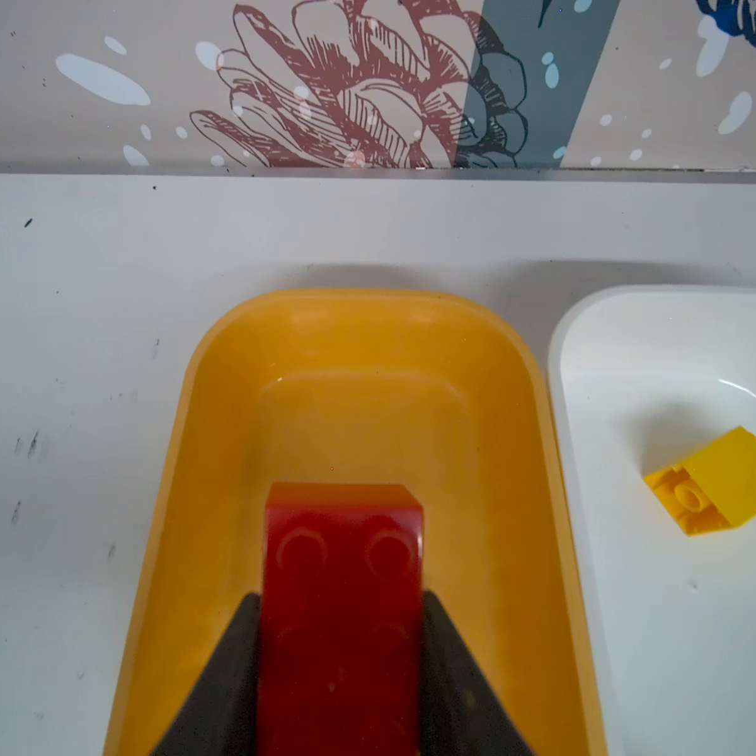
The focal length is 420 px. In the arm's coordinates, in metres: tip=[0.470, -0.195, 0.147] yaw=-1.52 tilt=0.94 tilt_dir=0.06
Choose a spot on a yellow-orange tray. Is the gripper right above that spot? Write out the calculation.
Yellow-orange tray: at (193, 404)
Going straight down, the gripper lands at: (337, 609)
Gap right in the image ≈ -0.067 m
Gap up in the image ≈ 0.077 m
Image right, in the arm's axes = (cos(yaw), sin(yaw)) = (cos(-1.52), sin(-1.52)) = (0.051, -0.999)
Image up, in the arm's axes = (-sin(yaw), cos(yaw)) = (0.999, 0.051)
Move = gap right × image right + gap up × image up = -0.067 × (0.051, -0.999) + 0.077 × (0.999, 0.051) = (0.074, 0.071) m
Goal = tip + move = (0.470, -0.195) + (0.074, 0.071) = (0.544, -0.124) m
Length of the move = √(0.074² + 0.071²) = 0.103 m
Lined up (within 0.02 m)? 0.103 ≥ 0.02, so no
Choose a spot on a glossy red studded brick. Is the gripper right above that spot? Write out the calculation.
Glossy red studded brick: at (342, 589)
Going straight down, the gripper lands at: (337, 609)
Gap right in the image ≈ 0.001 m
Gap up in the image ≈ 0.004 m
Image right, in the arm's axes = (cos(yaw), sin(yaw)) = (cos(-1.52), sin(-1.52)) = (0.051, -0.999)
Image up, in the arm's axes = (-sin(yaw), cos(yaw)) = (0.999, 0.051)
Move = gap right × image right + gap up × image up = 0.001 × (0.051, -0.999) + 0.004 × (0.999, 0.051) = (0.004, -0.001) m
Goal = tip + move = (0.470, -0.195) + (0.004, -0.001) = (0.474, -0.196) m
Length of the move = √(0.004² + (-0.001)²) = 0.004 m
Lined up (within 0.02 m)? 0.004 < 0.02, so yes
